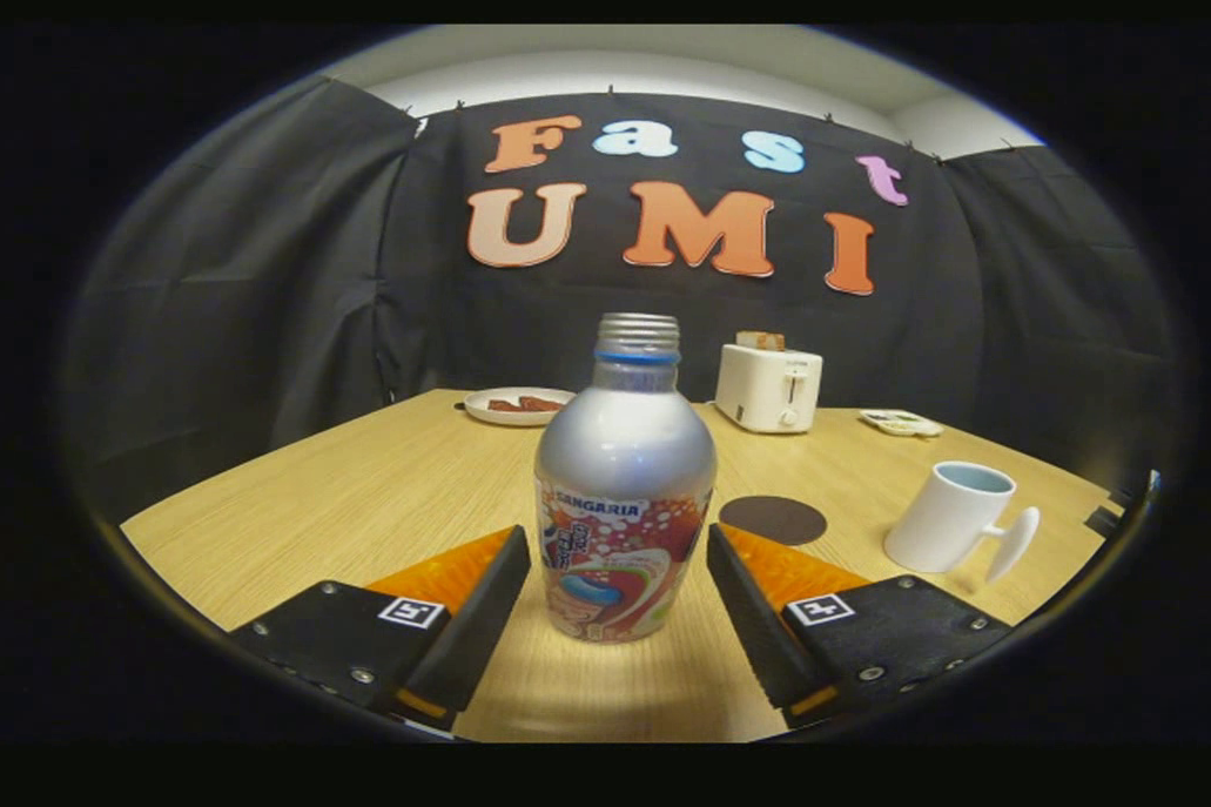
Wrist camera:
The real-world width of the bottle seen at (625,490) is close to six centimetres.
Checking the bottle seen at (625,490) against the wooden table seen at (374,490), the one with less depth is the bottle.
